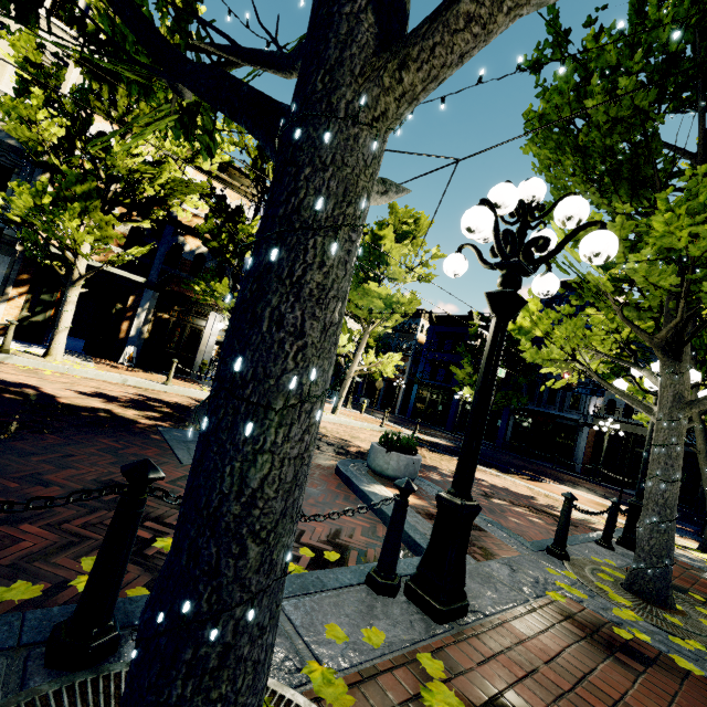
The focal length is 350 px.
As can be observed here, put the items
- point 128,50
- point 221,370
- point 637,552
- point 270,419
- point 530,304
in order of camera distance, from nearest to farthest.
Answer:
point 270,419, point 221,370, point 128,50, point 637,552, point 530,304

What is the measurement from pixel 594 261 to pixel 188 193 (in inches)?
480

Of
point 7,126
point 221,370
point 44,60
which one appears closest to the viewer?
point 221,370

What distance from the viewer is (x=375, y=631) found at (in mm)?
2295

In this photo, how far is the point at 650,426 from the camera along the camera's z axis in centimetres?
661

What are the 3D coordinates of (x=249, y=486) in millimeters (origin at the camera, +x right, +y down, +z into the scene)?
(-243, 310, 824)

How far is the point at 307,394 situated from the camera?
844 mm

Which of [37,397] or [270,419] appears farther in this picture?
[37,397]

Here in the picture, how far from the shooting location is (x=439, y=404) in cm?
3422

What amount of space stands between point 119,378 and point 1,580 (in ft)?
30.8

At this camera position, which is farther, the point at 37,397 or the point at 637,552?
the point at 37,397

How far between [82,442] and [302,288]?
5336mm

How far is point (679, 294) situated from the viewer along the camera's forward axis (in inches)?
151

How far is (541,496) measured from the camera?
10477mm

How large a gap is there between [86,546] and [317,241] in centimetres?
307

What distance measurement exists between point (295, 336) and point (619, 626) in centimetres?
453

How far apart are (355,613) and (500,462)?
1709 centimetres

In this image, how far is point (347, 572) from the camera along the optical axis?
2.93 meters

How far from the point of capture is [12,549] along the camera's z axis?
7.77ft

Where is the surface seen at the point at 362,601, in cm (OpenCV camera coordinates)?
(7, 183, 261)

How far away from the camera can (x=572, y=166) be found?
498 cm

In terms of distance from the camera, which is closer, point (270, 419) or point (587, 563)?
point (270, 419)

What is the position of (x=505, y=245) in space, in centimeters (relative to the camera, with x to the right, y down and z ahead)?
(128, -91, 299)
